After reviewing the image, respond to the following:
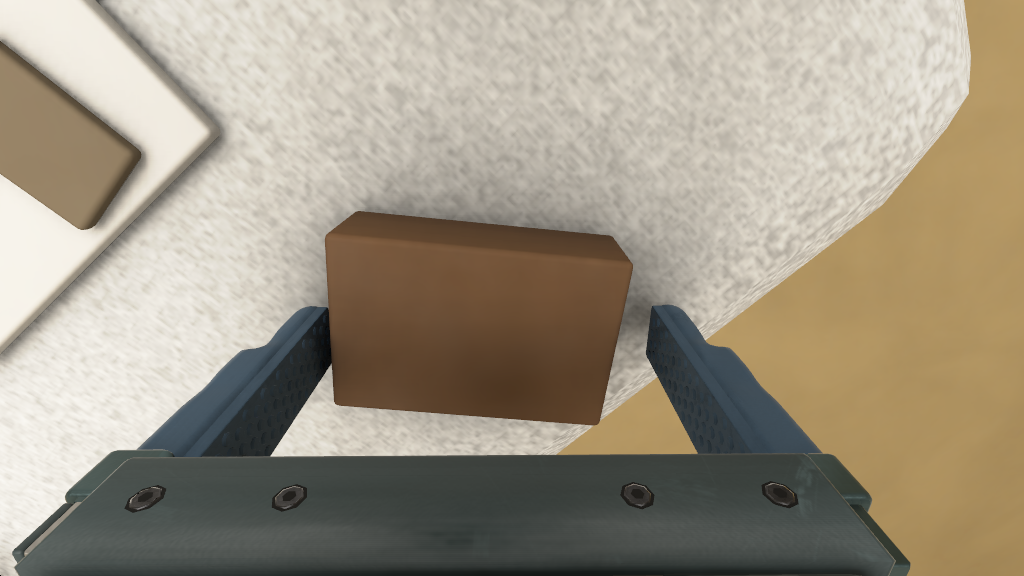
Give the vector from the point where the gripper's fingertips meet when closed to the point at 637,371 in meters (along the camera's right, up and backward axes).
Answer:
(0.060, -0.020, -0.031)

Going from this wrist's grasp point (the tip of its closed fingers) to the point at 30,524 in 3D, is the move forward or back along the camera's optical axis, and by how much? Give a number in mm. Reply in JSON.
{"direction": "forward", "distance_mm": 50}

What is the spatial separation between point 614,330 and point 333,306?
8.6cm

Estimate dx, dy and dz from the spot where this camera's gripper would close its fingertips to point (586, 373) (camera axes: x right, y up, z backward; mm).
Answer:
(31, -12, 15)

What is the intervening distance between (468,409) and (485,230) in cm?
6.0

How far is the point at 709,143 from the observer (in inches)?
5.91

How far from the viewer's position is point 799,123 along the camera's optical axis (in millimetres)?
148

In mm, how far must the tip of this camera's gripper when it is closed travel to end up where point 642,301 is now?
58

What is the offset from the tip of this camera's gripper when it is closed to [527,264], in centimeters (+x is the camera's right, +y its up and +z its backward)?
(1.2, 2.2, 2.9)

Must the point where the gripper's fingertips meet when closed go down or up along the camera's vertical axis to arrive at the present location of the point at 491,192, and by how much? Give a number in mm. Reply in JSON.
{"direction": "up", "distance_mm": 47}

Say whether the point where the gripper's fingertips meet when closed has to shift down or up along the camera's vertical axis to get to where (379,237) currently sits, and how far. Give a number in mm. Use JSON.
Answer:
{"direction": "up", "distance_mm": 30}

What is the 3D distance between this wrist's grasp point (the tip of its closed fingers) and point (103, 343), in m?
0.150

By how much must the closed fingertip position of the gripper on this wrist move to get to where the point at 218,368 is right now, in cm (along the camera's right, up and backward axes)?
(-10.8, -1.7, -1.9)

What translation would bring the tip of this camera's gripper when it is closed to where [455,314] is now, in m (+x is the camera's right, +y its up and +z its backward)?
(-0.010, 0.007, 0.023)

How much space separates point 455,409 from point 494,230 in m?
0.061

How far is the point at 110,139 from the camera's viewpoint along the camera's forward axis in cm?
13.5

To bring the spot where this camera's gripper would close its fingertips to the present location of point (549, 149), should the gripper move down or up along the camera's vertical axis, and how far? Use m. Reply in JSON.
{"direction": "up", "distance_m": 0.060}

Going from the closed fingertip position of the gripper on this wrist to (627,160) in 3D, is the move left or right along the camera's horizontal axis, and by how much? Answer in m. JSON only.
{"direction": "right", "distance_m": 0.046}

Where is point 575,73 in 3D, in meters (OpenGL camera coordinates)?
(0.020, 0.066, -0.142)

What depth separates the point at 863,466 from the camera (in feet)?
4.012
